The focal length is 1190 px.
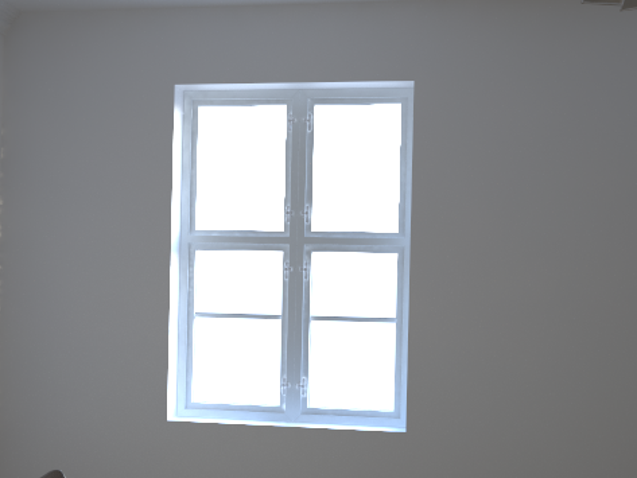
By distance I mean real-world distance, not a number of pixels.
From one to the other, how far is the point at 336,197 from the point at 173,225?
0.85m

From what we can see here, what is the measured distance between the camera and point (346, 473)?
5.87 metres

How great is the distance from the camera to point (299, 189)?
6.17 meters

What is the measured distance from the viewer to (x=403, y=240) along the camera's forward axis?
6090 mm

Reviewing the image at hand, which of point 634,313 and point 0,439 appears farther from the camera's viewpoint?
point 0,439

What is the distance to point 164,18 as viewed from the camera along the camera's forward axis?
6090 millimetres

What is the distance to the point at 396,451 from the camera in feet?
19.2

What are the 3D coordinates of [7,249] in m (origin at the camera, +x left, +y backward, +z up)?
(1.63, -6.15, -0.05)

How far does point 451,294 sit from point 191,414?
58.8 inches

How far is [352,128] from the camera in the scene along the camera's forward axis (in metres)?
6.20

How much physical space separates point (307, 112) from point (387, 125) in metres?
0.41

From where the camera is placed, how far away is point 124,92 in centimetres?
610

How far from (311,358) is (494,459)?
1054 millimetres

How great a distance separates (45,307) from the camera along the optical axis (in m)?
6.11

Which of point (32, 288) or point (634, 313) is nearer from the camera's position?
point (634, 313)

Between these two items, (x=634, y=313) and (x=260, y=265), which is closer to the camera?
(x=634, y=313)

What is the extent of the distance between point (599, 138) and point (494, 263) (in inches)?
29.8

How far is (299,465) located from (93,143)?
1948 millimetres

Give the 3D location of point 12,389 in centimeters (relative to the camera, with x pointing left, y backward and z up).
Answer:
(160, -611, -79)

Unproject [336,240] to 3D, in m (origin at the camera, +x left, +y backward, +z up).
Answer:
(-0.09, -6.14, -0.01)

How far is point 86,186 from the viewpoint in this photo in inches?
240
